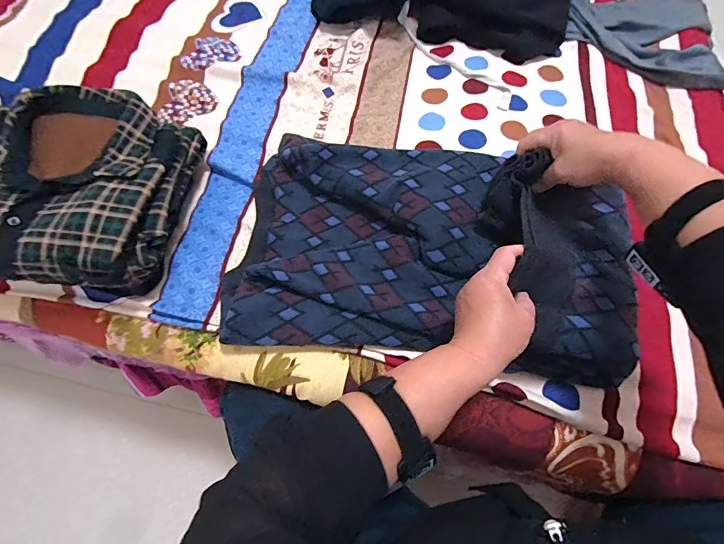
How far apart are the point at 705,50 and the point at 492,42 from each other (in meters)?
0.332

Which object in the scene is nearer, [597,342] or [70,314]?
[597,342]

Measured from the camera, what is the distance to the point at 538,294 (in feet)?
1.304

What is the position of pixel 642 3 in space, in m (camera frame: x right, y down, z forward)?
(0.508, -0.487, 0.718)

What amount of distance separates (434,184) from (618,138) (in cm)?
19.6

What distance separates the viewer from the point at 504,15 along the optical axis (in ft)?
2.177

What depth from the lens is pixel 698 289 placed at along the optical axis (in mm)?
292

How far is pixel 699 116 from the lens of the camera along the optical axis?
0.595 m

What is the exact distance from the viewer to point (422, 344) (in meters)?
0.452

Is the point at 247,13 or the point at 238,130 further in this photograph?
the point at 247,13

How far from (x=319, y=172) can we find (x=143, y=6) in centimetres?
54.7

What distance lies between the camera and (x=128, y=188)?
1.492ft

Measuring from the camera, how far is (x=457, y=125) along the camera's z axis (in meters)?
0.611

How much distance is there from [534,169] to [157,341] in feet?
1.620

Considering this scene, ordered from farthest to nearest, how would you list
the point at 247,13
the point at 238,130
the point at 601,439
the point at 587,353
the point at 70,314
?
the point at 247,13
the point at 238,130
the point at 70,314
the point at 601,439
the point at 587,353

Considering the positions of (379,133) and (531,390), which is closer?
(531,390)

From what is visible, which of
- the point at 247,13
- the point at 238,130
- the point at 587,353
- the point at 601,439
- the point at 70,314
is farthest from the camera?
the point at 247,13

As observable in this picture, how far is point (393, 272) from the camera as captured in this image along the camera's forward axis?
18.67 inches

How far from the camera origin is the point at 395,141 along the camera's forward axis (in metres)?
0.602

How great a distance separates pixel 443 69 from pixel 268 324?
1.682 feet

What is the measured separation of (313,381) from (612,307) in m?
0.339

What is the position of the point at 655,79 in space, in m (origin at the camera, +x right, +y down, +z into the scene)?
(0.479, -0.313, 0.646)

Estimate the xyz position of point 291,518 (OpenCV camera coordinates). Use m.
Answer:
(-0.043, 0.151, 0.243)
